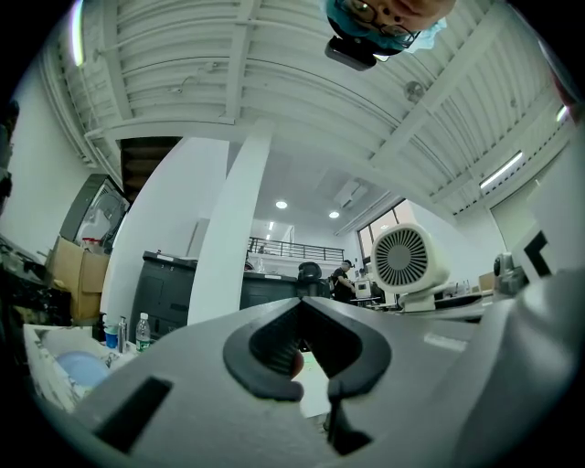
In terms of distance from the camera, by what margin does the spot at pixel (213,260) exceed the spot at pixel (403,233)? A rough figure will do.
Around 0.5 m.
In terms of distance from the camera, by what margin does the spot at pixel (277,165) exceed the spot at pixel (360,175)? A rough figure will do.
Around 3.4 m.
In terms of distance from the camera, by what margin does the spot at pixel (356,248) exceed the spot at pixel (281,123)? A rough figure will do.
Around 5.8 m.
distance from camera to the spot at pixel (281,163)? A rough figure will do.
Around 5.0 m.
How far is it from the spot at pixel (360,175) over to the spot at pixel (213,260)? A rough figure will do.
Around 2.0 m.
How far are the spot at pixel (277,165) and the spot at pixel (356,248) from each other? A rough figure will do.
Around 5.8 m.
